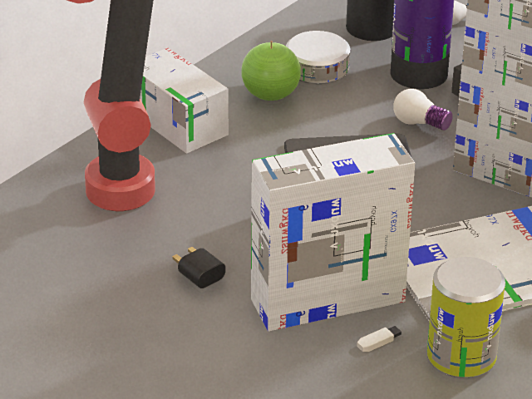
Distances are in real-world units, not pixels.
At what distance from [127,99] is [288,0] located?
792 mm

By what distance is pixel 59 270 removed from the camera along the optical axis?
2.030 meters

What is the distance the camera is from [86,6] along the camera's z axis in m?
2.405

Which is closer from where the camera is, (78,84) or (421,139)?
(421,139)

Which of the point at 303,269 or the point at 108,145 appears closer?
the point at 303,269

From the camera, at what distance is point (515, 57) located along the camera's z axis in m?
2.058

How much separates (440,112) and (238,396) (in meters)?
0.544

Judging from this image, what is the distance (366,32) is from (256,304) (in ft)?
1.938

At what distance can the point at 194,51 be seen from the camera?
8.679 ft

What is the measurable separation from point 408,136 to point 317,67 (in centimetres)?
16.3

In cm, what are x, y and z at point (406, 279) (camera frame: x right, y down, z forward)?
(15.7, 9.0, 200.8)

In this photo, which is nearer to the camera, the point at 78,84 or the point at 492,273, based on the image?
the point at 492,273

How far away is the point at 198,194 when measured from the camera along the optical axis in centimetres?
214.9

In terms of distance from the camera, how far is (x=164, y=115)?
7.301 ft

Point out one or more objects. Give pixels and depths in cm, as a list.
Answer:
- plug [200, 267]: 199.9 cm

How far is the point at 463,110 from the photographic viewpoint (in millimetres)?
2138

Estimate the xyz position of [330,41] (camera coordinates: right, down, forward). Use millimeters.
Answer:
(85, -207, 2368)

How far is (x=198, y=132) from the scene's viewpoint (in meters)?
2.213
